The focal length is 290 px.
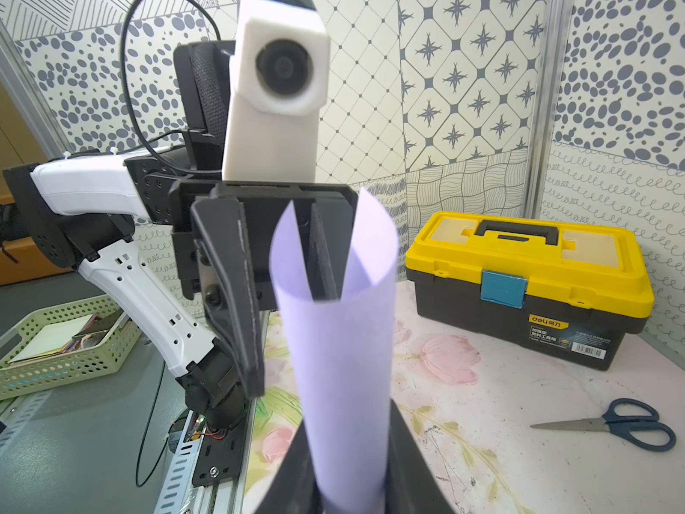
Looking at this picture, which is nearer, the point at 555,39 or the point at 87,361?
the point at 555,39

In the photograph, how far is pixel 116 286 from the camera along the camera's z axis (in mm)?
392

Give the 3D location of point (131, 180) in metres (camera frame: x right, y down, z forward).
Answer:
(-0.191, -0.065, 0.263)

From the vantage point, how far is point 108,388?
625 mm

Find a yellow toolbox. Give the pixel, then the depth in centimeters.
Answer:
(528, 267), 45.1 centimeters

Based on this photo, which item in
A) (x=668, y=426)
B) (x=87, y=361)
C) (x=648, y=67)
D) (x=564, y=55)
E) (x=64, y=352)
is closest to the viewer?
(x=668, y=426)

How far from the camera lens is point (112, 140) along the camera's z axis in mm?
582

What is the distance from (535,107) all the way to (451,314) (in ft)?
1.624

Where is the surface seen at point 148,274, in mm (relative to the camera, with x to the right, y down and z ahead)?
(-278, 23, 421)

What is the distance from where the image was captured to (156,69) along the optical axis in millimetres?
537

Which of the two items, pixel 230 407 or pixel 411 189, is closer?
pixel 230 407

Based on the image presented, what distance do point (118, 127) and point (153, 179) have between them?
0.474 m

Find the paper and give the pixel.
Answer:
[341,356]

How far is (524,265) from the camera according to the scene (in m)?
0.454

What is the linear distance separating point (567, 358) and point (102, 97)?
0.958 m

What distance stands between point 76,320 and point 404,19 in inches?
40.79

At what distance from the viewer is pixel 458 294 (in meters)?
0.545

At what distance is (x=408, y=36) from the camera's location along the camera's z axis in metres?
0.560

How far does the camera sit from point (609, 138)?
0.531m
